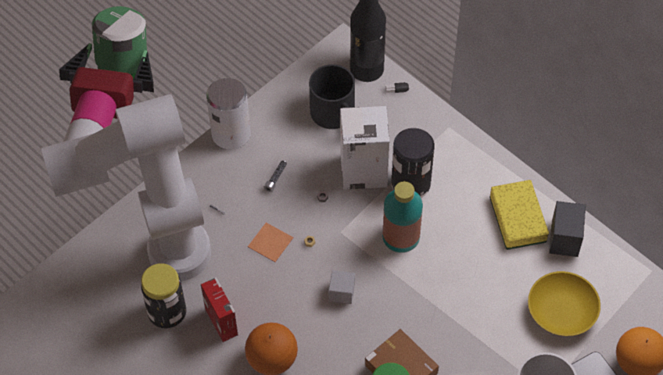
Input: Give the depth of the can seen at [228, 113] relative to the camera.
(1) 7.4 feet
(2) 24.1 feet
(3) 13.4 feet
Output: 1
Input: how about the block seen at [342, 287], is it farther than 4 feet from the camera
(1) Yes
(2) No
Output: 1
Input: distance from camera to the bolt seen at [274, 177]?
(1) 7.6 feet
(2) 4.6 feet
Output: 1
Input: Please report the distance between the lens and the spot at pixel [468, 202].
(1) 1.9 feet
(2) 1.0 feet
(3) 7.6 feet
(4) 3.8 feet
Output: 3
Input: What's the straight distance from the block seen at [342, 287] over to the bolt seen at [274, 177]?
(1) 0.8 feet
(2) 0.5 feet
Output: 1
